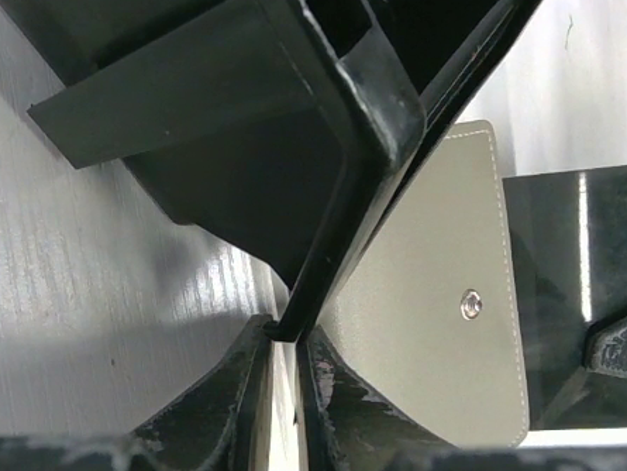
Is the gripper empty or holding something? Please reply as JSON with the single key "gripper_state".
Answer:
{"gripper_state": "holding"}
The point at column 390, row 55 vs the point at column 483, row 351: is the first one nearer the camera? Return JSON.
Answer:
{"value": true}
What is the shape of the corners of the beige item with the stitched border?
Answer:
The visible corners of the beige item are rounded.
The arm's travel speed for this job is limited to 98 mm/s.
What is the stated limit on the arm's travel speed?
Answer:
98 mm/s
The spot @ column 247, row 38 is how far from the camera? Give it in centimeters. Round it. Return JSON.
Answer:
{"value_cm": 7}
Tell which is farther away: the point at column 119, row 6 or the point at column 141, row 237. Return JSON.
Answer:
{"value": "point at column 141, row 237"}
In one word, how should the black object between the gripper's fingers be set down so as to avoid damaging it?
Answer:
Gently
